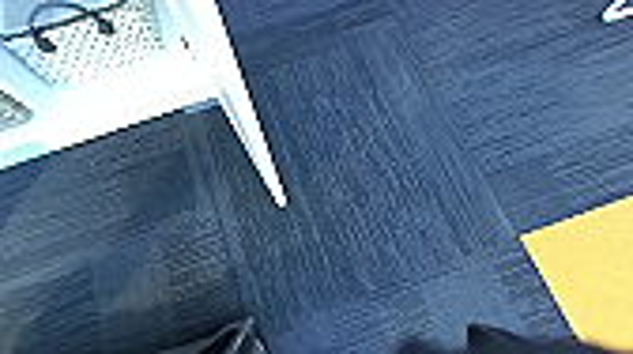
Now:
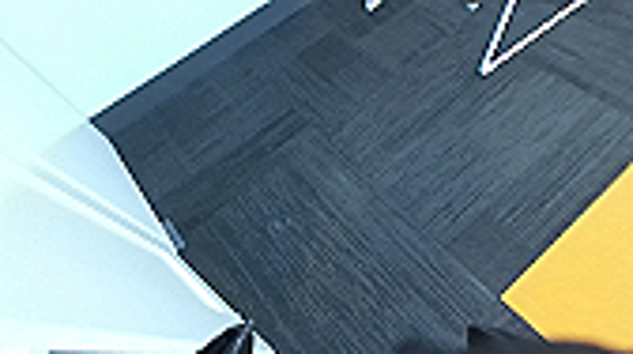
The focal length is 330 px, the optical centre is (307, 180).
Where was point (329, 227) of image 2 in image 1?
[375, 120]
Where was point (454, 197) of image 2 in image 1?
[514, 133]
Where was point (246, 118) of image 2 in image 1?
out of view
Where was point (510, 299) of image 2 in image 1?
[529, 241]
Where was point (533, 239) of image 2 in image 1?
[579, 197]
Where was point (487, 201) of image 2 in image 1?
[548, 148]
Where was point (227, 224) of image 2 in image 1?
[277, 84]
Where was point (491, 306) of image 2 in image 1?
[507, 241]
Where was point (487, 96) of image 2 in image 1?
[597, 45]
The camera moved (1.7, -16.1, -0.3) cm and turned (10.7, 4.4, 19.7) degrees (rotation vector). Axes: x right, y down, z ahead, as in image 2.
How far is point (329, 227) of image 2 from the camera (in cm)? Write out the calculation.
In image 1: (375, 120)
Lens distortion: small
Without the rotation = (375, 120) rotated by (-10.7, -4.4, -19.7) degrees = (335, 167)
Parallax in y = 167 - 227 = -60 px
Pixels from centre = 167 - 180 = -13 px
Depth = (focal length · move down - pixels from centre · move ahead) / parallax = (330 · (-16.1) - (-13) · (-0.3)) / (-60) = (-5313 - 3.9) / (-60) = -5316.9 / (-60) = 88.6 cm
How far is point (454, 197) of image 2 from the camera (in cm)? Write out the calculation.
In image 1: (514, 133)
Lens distortion: small
Without the rotation = (514, 133) rotated by (-10.7, -4.4, -19.7) degrees = (460, 136)
Parallax in y = 136 - 197 = -61 px
Pixels from centre = 136 - 180 = -44 px
Depth = (focal length · move down - pixels from centre · move ahead) / parallax = (330 · (-16.1) - (-44) · (-0.3)) / (-61) = (-5313 - 13.2) / (-61) = -5326.2 / (-61) = 87.3 cm
